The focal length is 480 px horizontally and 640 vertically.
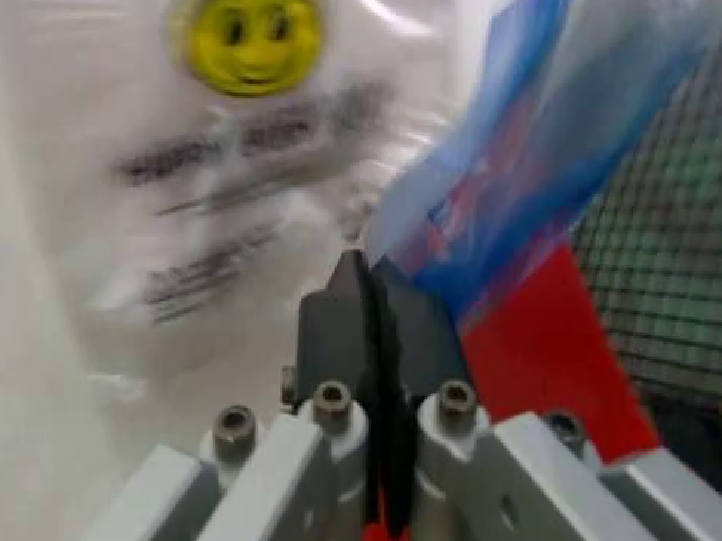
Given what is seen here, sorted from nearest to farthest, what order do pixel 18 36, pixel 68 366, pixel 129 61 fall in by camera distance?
pixel 18 36
pixel 129 61
pixel 68 366

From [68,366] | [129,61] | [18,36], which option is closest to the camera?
[18,36]

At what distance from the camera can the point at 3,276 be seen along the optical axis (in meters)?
0.310

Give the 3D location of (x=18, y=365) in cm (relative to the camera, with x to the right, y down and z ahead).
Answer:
(-25.0, 5.2, 33.0)

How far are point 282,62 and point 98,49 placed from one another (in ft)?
0.435

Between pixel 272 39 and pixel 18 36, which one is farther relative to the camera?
pixel 272 39

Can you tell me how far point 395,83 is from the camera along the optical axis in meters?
0.423

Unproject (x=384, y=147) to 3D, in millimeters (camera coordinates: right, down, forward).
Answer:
(20, -82, 434)

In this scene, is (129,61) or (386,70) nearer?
(129,61)

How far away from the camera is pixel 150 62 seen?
307 millimetres

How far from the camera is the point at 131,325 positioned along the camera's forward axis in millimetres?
322

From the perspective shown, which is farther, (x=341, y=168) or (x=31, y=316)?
(x=341, y=168)

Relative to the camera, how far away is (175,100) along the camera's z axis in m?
0.323

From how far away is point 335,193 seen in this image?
0.421 m

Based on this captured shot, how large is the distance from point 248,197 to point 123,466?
0.215 meters

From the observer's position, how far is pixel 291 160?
0.389 meters

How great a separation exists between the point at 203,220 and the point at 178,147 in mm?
43

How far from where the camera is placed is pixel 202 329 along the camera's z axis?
351 millimetres

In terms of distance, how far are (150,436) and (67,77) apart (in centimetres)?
24.6

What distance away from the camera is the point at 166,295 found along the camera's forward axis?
333 millimetres

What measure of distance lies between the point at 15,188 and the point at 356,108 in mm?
260

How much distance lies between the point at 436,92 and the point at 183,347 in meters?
0.271

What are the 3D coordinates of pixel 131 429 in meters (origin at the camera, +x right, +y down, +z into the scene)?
(-0.201, 0.104, 0.404)
